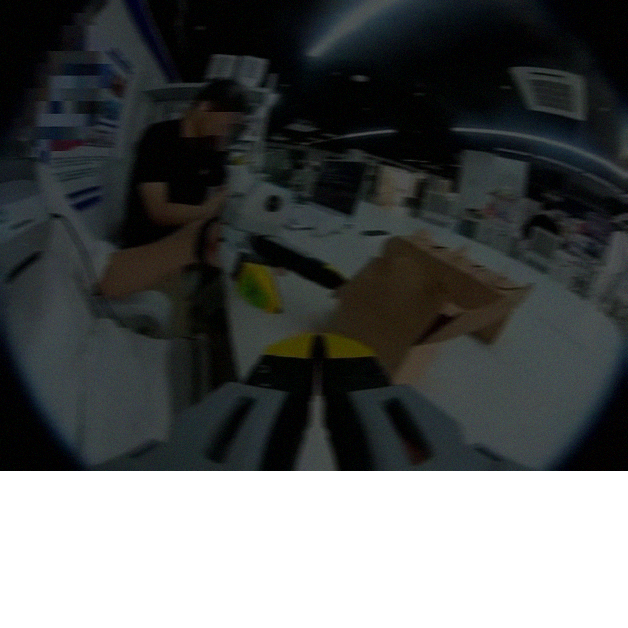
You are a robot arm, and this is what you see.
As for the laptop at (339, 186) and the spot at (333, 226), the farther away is the laptop at (339, 186).
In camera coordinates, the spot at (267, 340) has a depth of 8.4 inches.
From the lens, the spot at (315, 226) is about 24.9 inches away.
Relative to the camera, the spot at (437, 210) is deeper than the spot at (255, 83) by 27.9 inches.
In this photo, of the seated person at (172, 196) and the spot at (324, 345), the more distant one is the seated person at (172, 196).
